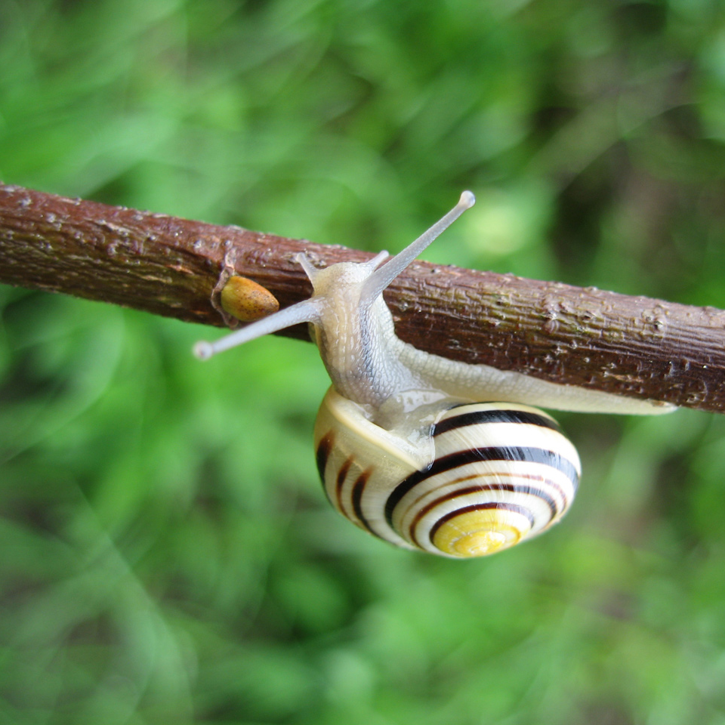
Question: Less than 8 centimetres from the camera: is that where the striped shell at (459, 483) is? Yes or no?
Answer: Yes

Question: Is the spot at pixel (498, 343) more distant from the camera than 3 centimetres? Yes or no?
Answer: Yes

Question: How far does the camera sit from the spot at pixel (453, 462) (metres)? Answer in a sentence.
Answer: In camera coordinates, the spot at pixel (453, 462) has a depth of 0.061 metres.

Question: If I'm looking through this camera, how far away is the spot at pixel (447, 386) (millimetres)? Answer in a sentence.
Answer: Measured from the camera, the spot at pixel (447, 386) is 65 millimetres away.

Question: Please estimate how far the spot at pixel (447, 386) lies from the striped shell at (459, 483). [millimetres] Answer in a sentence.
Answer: The distance separating the spot at pixel (447, 386) and the striped shell at (459, 483) is roughly 9 millimetres.

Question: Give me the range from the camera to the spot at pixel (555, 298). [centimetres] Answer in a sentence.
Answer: The camera is separated from the spot at pixel (555, 298) by 5.5 centimetres.

